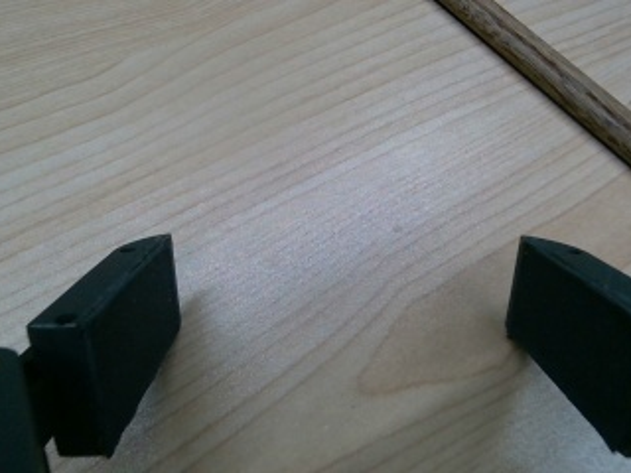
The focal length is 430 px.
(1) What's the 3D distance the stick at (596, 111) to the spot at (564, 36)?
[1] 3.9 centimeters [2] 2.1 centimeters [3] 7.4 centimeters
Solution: 1
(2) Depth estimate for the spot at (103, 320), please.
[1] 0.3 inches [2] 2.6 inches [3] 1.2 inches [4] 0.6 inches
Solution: 2
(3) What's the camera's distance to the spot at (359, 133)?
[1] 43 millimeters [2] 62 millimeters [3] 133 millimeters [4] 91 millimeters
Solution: 3
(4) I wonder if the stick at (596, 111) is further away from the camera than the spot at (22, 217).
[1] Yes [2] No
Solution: 1
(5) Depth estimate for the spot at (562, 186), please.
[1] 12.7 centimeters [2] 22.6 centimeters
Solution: 1
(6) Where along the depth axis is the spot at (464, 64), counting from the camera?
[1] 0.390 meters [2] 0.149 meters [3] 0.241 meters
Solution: 2
